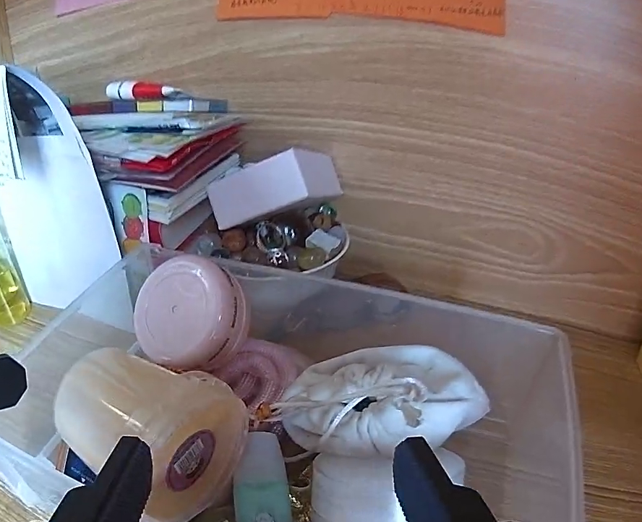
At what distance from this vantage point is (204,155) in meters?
0.298

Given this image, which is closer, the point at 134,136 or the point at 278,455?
the point at 278,455

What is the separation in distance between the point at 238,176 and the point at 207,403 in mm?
179

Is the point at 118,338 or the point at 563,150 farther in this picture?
the point at 563,150

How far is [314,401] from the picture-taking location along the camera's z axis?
0.189 meters

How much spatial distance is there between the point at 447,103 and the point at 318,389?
21.8 cm

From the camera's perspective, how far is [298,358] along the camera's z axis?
252 mm

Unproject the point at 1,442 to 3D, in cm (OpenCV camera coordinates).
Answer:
(-12.9, 7.0, 13.6)

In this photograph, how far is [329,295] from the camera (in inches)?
9.56

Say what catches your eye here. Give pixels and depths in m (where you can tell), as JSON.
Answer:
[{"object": "peach jar", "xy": [147, 418], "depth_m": 0.140}, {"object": "clear plastic bin", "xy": [570, 433]}, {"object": "white drawstring pouch", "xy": [386, 404], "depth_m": 0.177}, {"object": "pink round jar", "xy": [191, 303], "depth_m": 0.219}, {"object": "small green bottle", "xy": [267, 498], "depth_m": 0.171}, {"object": "white tub", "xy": [364, 505], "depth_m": 0.152}]

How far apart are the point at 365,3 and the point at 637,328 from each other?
32.9 centimetres

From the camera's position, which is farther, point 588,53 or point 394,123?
point 394,123

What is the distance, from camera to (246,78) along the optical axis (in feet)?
1.085

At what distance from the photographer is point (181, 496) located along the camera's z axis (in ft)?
0.508

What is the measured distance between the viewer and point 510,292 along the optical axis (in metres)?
0.342

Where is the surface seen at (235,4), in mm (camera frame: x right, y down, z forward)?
(-59, -201, 301)

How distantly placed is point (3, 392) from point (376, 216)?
29.0 centimetres

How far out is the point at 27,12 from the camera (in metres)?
0.338
